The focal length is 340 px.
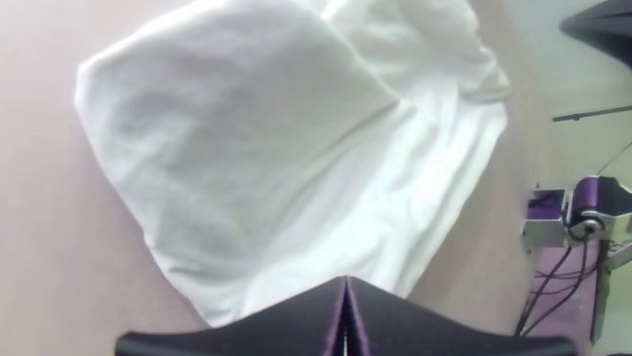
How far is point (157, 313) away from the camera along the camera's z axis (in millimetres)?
141

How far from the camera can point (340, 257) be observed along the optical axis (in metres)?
0.170

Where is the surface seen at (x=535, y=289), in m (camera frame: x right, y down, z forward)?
(0.349, 0.176, 0.440)

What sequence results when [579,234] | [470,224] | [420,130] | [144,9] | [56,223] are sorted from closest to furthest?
[56,223] → [144,9] → [420,130] → [470,224] → [579,234]

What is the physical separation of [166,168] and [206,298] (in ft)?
0.205

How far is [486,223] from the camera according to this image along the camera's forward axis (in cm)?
33.4

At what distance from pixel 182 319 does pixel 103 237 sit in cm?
5.5

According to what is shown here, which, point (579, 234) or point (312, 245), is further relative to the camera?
point (579, 234)

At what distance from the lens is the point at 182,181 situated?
0.465 feet

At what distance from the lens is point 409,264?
183 mm

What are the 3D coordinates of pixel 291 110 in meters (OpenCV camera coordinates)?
(-0.012, -0.033, 0.167)

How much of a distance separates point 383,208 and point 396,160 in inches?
1.37

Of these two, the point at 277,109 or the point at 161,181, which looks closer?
the point at 161,181

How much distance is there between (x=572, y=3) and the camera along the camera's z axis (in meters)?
1.097

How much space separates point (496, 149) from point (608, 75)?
1.636m

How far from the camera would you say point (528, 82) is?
470mm

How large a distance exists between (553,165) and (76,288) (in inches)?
26.99

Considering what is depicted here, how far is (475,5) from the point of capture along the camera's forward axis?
374mm

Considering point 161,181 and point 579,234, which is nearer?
point 161,181

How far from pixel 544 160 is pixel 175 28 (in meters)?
0.577

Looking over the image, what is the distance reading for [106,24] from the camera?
0.135m

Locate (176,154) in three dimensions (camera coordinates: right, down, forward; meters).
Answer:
(-0.060, -0.011, 0.138)

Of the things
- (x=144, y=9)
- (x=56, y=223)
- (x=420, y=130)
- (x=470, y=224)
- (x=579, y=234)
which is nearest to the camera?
(x=56, y=223)
